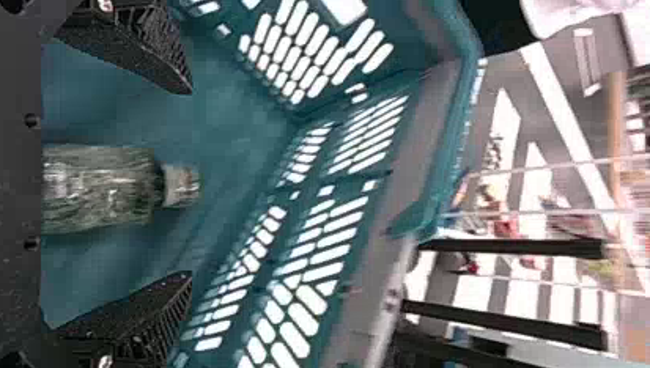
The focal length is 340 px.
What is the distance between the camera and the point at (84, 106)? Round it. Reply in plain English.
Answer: The camera is 30 centimeters from the point at (84, 106).
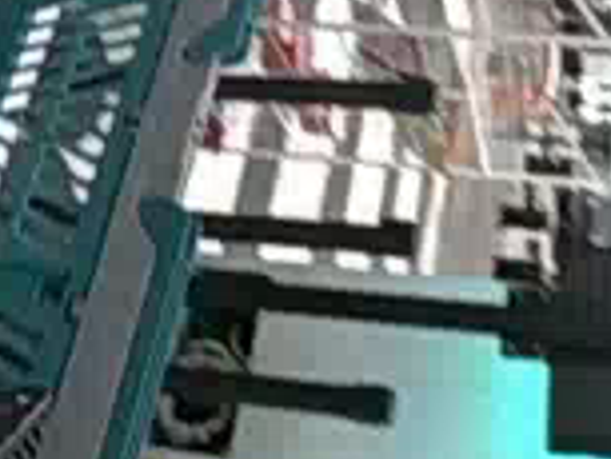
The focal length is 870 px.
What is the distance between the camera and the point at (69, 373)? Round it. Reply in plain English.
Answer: The camera is 40 centimeters from the point at (69, 373).
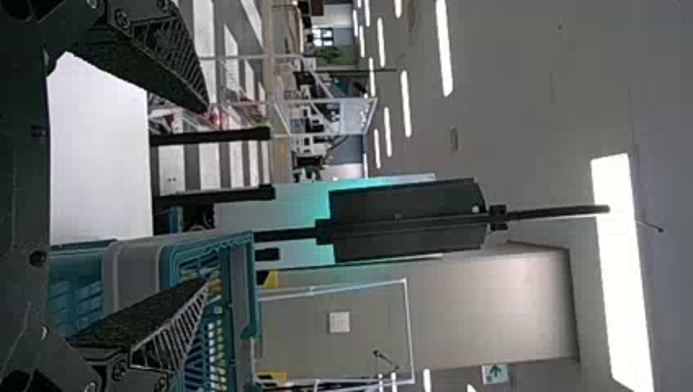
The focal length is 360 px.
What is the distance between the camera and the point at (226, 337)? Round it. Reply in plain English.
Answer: The camera is 58 centimeters from the point at (226, 337).
